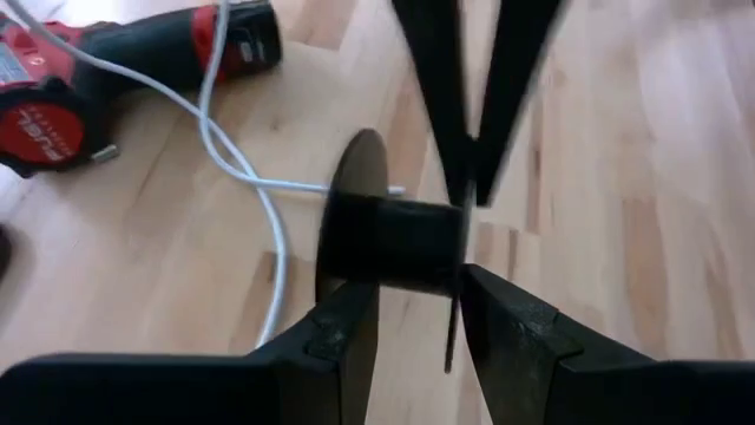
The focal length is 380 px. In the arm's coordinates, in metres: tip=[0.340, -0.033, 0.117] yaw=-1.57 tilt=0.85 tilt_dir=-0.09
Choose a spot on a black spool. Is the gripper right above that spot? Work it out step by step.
Black spool: at (395, 241)
Where the gripper would land: (415, 282)
Error right in the image ≈ -0.006 m
Error up in the image ≈ 0.010 m
Image right, in the arm's axes = (cos(yaw), sin(yaw)) = (cos(-1.57), sin(-1.57)) = (0.001, -1.000)
Image up, in the arm's axes = (-sin(yaw), cos(yaw)) = (1.000, 0.001)
Move = error right × image right + error up × image up = -0.006 × (0.001, -1.000) + 0.010 × (1.000, 0.001) = (0.010, 0.006) m
New position = tip + move = (0.340, -0.033) + (0.010, 0.006) = (0.350, -0.027) m
Length of the move = √(0.010² + 0.006²) = 0.012 m
Lined up (within 0.02 m)? 0.012 < 0.02, so yes
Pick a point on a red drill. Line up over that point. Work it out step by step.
Red drill: at (81, 77)
Where the gripper would land: (415, 282)
Error right in the image ≈ -0.179 m
Error up in the image ≈ 0.141 m
Image right, in the arm's axes = (cos(yaw), sin(yaw)) = (cos(-1.57), sin(-1.57)) = (0.001, -1.000)
Image up, in the arm's axes = (-sin(yaw), cos(yaw)) = (1.000, 0.001)
Move = error right × image right + error up × image up = -0.179 × (0.001, -1.000) + 0.141 × (1.000, 0.001) = (0.141, 0.179) m
New position = tip + move = (0.340, -0.033) + (0.141, 0.179) = (0.481, 0.146) m
Length of the move = √(0.141² + 0.179²) = 0.228 m
Lined up before the move (within 0.02 m)? 0.228 ≥ 0.02, so no
